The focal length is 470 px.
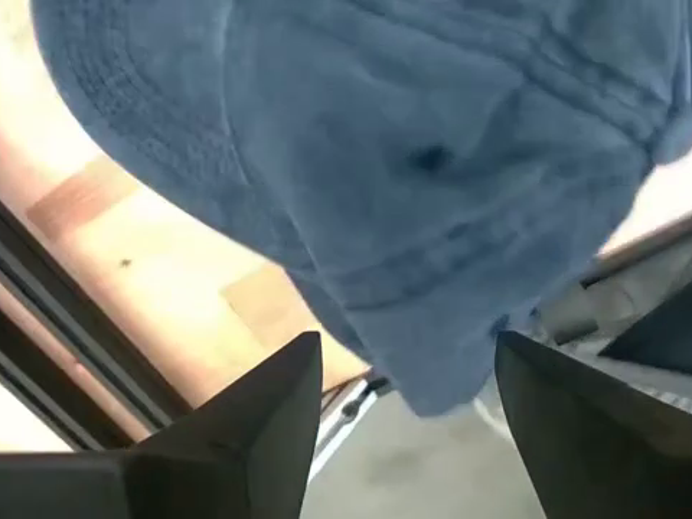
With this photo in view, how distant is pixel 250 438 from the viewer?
61mm

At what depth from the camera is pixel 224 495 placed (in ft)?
0.172

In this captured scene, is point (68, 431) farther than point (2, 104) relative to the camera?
Yes

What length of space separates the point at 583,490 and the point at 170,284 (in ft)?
0.826

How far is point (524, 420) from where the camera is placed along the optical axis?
0.291ft

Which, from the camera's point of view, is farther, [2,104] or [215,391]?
[215,391]

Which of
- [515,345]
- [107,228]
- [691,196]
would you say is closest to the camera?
[515,345]

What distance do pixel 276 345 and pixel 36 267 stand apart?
0.141 m

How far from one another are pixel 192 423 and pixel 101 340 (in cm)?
25.2

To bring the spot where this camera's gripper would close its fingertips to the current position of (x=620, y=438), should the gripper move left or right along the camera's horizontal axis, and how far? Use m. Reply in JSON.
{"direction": "right", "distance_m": 0.023}

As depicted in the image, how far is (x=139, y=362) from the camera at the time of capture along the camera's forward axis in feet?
0.971

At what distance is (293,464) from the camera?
0.080 metres

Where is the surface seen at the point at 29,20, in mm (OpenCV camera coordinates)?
(-151, -114, 226)

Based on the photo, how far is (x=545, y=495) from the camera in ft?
0.268

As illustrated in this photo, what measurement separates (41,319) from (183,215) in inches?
4.26

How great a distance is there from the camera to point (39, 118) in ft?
0.805

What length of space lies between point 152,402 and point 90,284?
0.083 metres

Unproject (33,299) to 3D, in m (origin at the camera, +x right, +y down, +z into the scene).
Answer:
(-0.179, 0.023, 0.271)

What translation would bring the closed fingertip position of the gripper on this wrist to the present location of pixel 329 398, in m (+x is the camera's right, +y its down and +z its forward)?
(-0.024, 0.067, 0.183)

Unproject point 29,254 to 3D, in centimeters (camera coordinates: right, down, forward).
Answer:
(-17.7, -0.3, 26.4)

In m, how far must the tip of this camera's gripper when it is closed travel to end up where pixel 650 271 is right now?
0.207

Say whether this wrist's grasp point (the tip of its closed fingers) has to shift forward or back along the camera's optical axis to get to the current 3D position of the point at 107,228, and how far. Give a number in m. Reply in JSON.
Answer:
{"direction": "forward", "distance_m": 0.158}

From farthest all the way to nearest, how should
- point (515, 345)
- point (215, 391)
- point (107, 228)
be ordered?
point (215, 391), point (107, 228), point (515, 345)

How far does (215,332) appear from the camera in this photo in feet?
0.946

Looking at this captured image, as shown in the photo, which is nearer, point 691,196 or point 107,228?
point 691,196

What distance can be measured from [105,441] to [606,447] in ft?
1.112

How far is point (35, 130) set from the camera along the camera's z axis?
248mm
